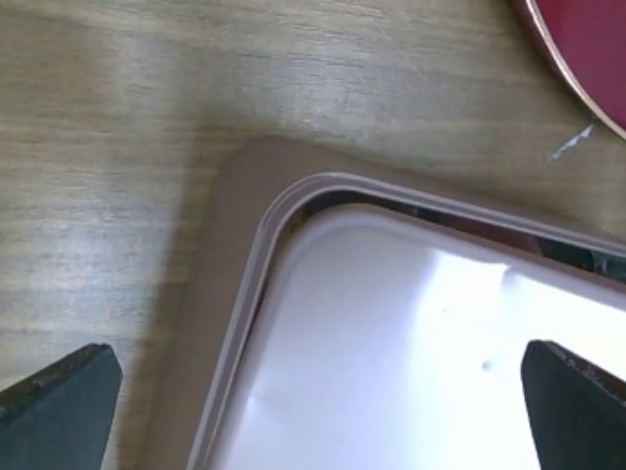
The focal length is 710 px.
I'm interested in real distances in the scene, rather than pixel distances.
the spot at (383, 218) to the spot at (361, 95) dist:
9.9 centimetres.
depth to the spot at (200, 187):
24.3 centimetres.
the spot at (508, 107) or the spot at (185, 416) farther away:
The spot at (508, 107).
